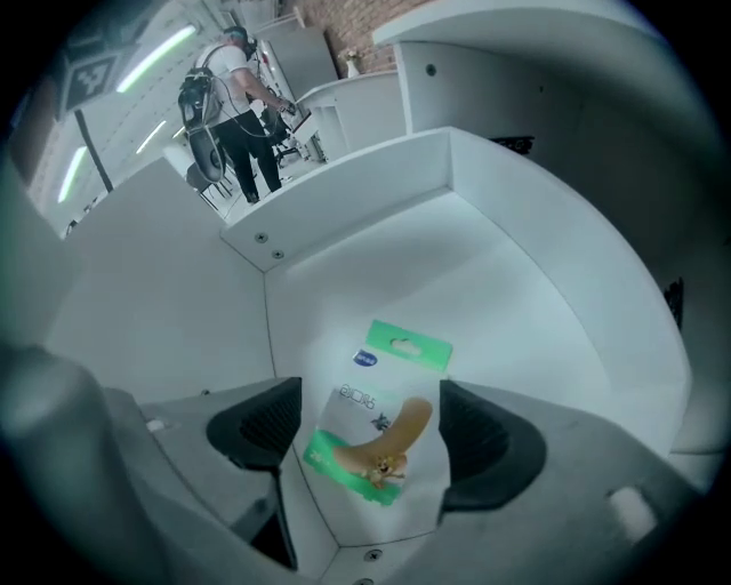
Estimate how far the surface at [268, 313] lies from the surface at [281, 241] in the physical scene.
8.1 cm

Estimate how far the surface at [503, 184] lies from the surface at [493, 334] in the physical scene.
13.4 cm

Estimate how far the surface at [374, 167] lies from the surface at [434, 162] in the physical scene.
7.4 cm

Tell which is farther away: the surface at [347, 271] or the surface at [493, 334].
The surface at [347, 271]

